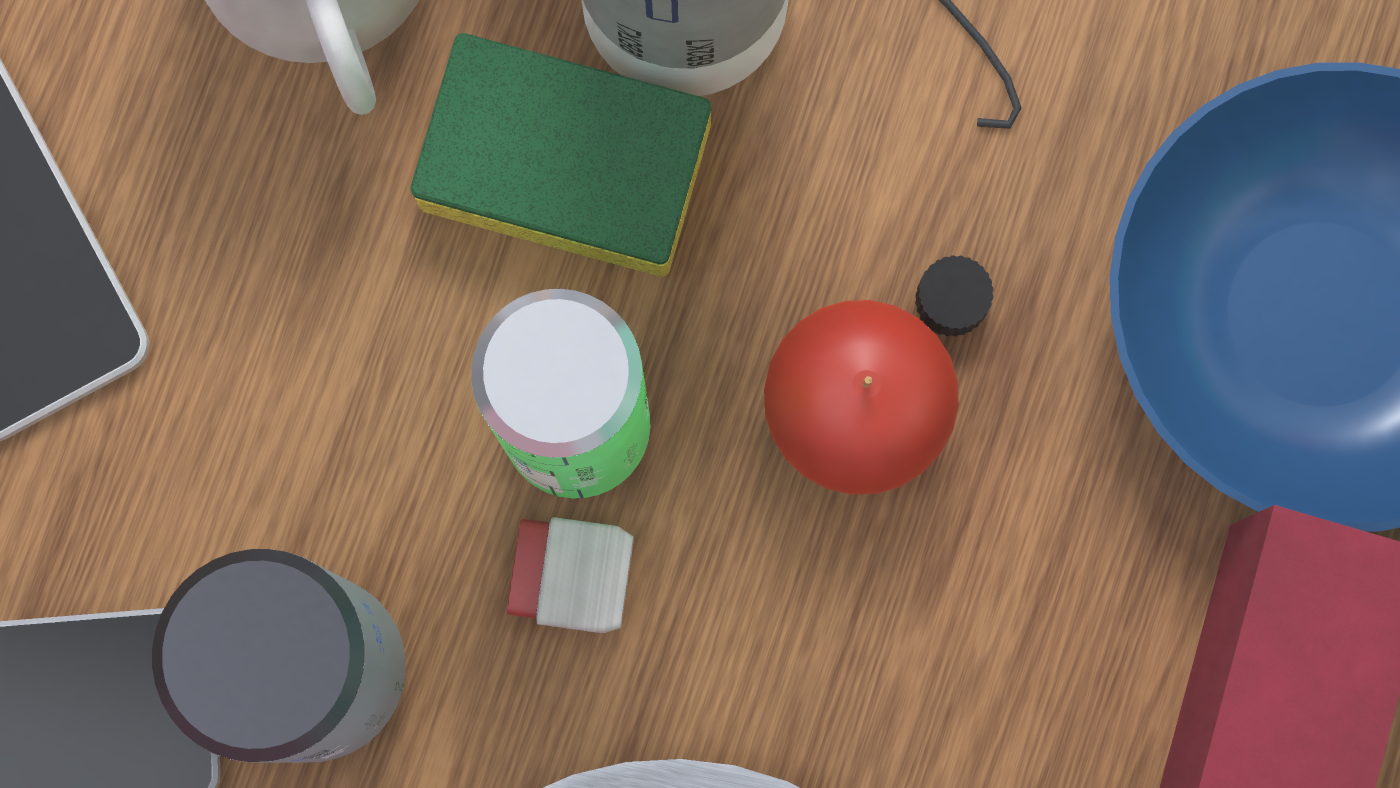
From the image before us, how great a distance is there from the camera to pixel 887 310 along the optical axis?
895 mm

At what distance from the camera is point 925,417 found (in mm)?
882

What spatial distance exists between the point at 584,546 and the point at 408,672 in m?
0.078

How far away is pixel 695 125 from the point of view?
92.2cm

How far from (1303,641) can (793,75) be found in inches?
10.87

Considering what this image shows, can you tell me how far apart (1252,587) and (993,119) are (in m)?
0.203

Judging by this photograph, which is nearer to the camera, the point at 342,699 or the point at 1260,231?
the point at 342,699

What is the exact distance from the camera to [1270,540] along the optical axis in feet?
2.817

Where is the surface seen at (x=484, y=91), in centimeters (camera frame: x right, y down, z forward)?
(-7.6, -10.7, 92.4)

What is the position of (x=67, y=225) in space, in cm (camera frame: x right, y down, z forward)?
(-22.8, -6.1, 94.0)

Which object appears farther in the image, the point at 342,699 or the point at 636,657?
the point at 636,657

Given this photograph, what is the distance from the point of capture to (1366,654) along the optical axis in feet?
2.800

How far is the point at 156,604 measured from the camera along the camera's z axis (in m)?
0.929

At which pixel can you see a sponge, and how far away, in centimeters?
(561, 154), 92.1 centimeters

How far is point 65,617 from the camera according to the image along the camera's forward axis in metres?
0.921

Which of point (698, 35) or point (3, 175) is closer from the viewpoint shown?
point (698, 35)

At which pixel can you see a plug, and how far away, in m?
(571,574), 0.918 m

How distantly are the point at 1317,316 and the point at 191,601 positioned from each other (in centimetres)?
41.2

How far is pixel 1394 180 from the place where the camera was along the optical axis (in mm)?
939
